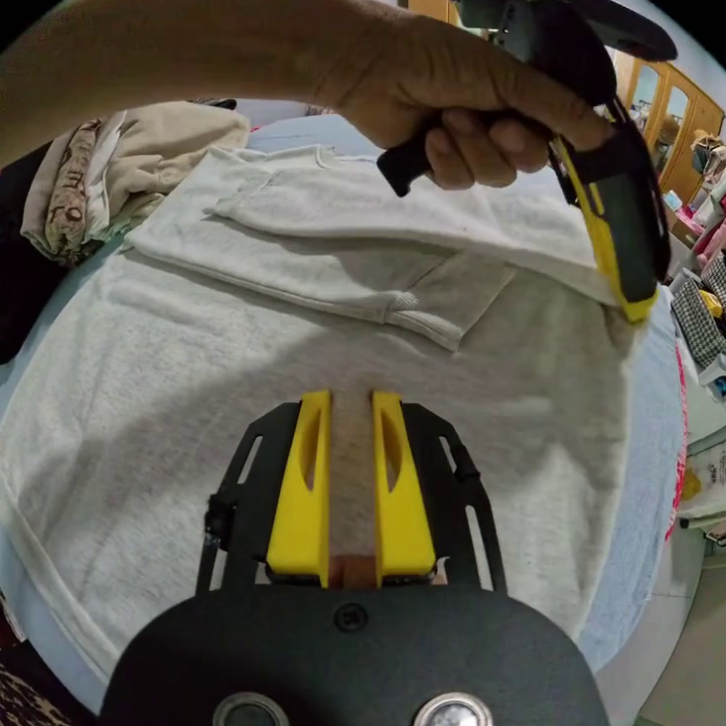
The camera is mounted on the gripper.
How much distance separates the camera from the point at (139,323)? Give it in meters. Round it. Just the number.
0.27
How far is the point at (558,442) from me, looking through this camera? Give it in meters. Round it. Just the number.
0.18
How far back from the lens is the point at (566,485)? Give it in meters. Round it. Just the number.
0.17
